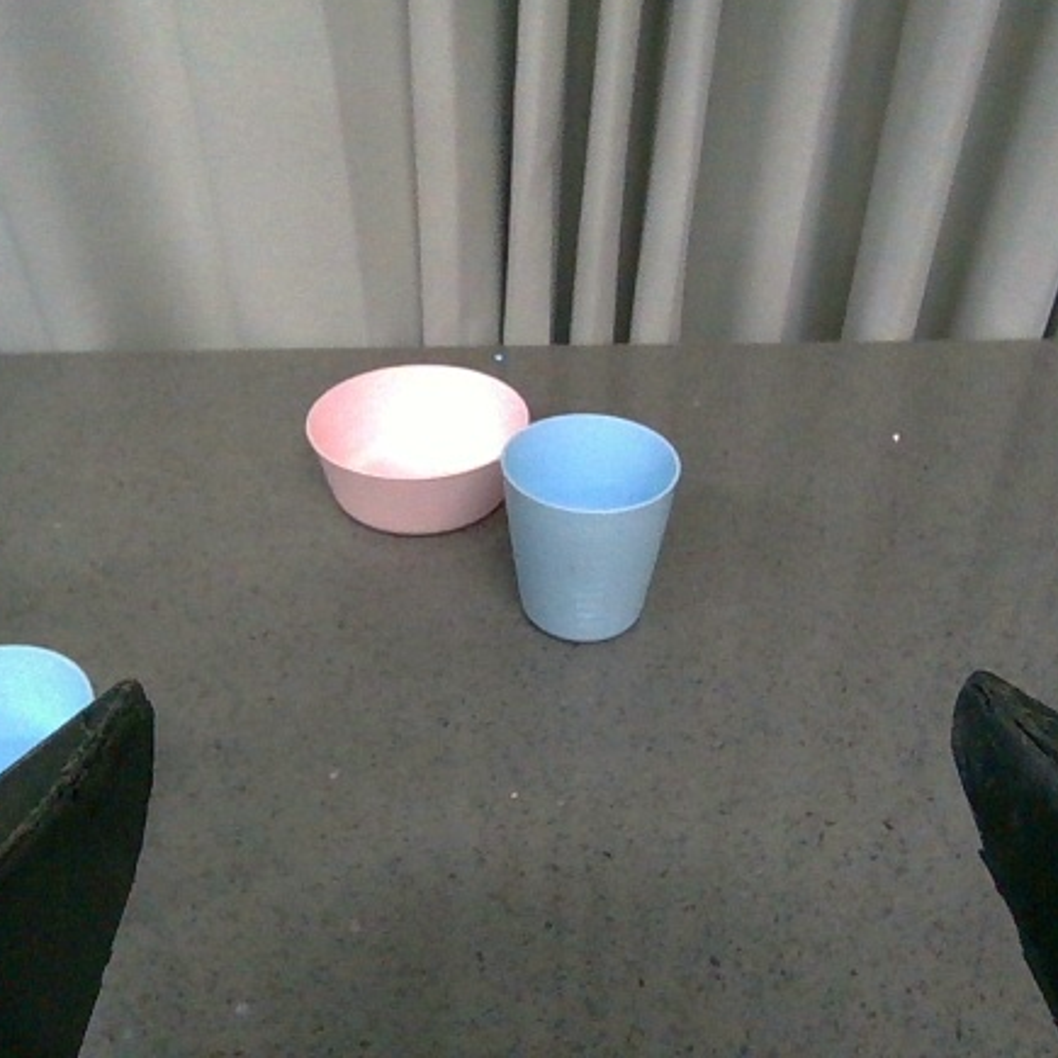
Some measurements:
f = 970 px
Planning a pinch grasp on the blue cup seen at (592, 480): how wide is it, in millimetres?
I'd put it at 67 mm.
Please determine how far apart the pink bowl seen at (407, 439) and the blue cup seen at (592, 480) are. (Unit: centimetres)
Around 15.6 cm, point to point.
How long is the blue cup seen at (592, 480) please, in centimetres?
It's about 10.2 cm long.
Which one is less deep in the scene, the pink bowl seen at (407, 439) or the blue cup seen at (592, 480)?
The closer one is the blue cup.
